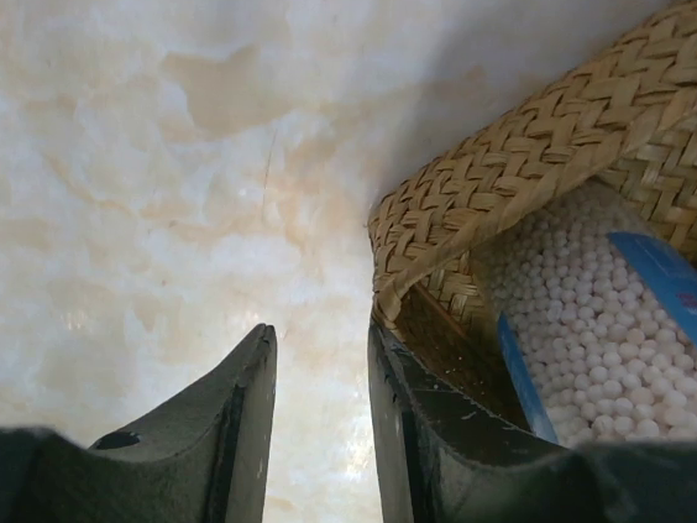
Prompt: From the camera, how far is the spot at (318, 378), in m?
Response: 0.243 m.

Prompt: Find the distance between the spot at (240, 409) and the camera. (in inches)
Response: 3.4 in.

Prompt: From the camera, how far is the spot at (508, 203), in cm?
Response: 14.5 cm.

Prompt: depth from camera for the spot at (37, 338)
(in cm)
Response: 22.8 cm.

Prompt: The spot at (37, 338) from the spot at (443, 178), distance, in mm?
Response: 187 mm.

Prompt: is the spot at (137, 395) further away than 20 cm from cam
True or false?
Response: True.

